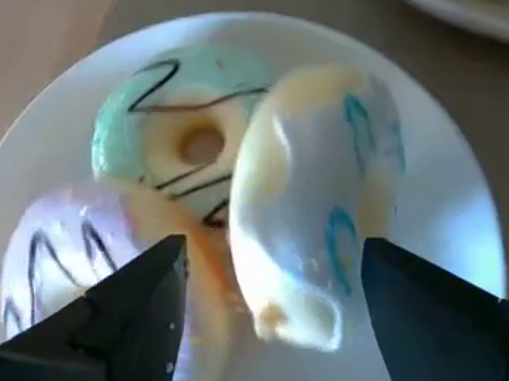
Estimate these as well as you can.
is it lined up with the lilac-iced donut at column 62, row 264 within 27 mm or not no
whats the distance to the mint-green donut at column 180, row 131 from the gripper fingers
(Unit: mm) Approximately 84 mm.
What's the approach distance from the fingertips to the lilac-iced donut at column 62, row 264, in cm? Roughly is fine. Approx. 3 cm.
